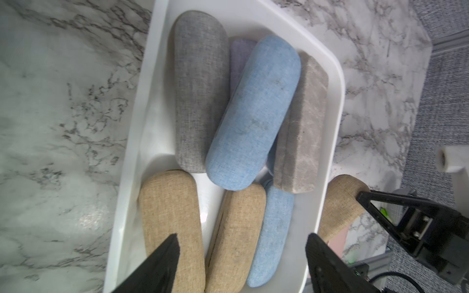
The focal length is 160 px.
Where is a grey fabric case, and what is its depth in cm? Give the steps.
Pixel: (300, 132)
Edge pixels: (292, 192), (310, 56)
Size in the image = sqrt((310 - 292)^2 + (192 - 56)^2) = 137 px
Real size: about 15.3 cm
Depth = focal length * real size / size in the image = 160 * 15.3 / 137 = 17.9 cm
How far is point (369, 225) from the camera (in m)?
0.50
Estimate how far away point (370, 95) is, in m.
0.40
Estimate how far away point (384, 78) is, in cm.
41.8
